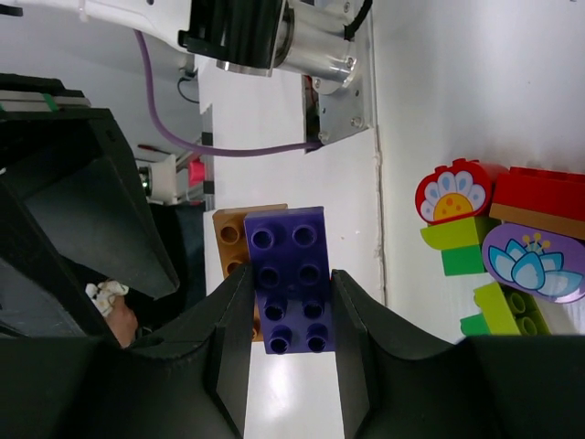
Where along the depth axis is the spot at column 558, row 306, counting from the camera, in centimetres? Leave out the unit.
22.6
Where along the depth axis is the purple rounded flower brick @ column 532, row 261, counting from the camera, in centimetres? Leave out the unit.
20.9
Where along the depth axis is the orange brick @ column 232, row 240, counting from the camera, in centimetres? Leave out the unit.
15.2
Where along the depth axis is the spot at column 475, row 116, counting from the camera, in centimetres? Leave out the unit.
26.9
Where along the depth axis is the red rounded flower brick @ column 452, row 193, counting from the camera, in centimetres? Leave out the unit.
25.4
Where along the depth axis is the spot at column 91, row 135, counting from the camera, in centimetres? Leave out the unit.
14.4
